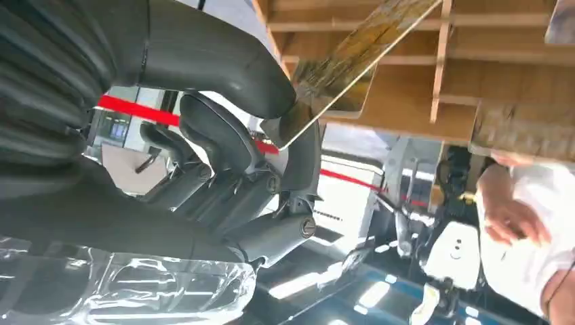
Question: Range to the spot at pixel 436,284, in inches? Return JSON.
Answer: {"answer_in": 73.4}

Question: Compared with the spot at pixel 554,145, is the spot at pixel 435,263 closer to the camera? Return JSON.
Answer: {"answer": false}

Question: What's the z-distance of the spot at pixel 462,160 from the camera, in inches? Return JSON.
Answer: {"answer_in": 74.1}

Question: Measure how much further back the spot at pixel 406,97 is relative to the spot at pixel 528,111. Answer in inches. Return JSON.
Answer: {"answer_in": 2.2}

